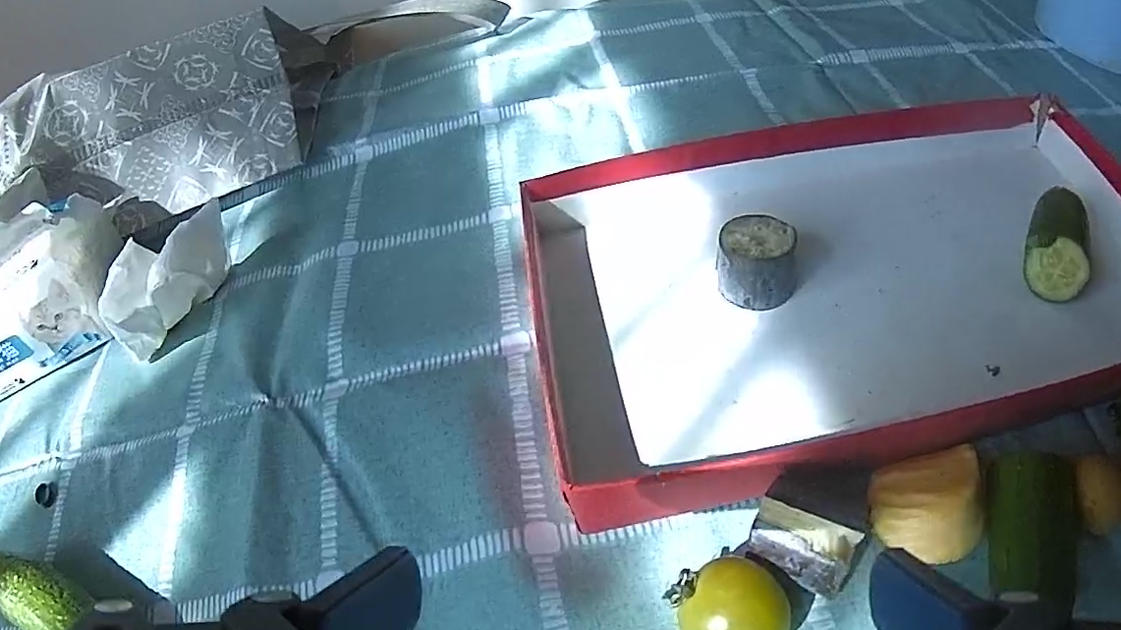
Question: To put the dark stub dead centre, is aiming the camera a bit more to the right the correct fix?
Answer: Yes

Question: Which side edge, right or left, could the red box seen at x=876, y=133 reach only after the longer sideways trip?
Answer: Left

